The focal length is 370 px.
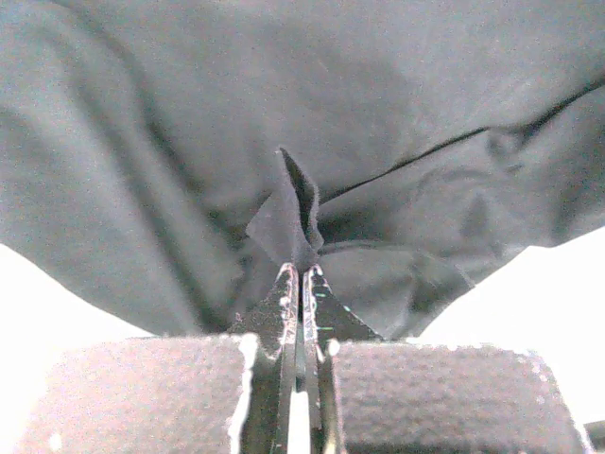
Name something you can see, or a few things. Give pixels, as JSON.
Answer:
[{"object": "black cloth", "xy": [295, 213]}]

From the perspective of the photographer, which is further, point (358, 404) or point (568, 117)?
point (568, 117)

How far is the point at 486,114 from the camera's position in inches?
8.99

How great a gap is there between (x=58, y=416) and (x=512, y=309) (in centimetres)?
28.0

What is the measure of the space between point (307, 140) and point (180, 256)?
0.117 m

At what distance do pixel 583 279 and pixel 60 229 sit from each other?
362mm

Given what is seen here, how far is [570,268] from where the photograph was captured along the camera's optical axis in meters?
0.247

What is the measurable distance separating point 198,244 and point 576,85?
25.8cm

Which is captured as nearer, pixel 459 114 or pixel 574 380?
pixel 459 114

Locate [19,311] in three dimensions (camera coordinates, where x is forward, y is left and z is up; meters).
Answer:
(0.268, 0.210, -0.060)

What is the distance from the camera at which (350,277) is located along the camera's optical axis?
9.46 inches

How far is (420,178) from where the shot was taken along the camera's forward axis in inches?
9.30

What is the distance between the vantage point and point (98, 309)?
10.48 inches

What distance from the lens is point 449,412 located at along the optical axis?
0.030 meters

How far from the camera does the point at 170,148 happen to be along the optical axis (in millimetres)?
241

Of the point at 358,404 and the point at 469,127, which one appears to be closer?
the point at 358,404

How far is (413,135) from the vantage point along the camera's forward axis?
0.234m

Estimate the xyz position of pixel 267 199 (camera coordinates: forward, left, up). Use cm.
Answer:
(24.3, 2.5, 2.0)
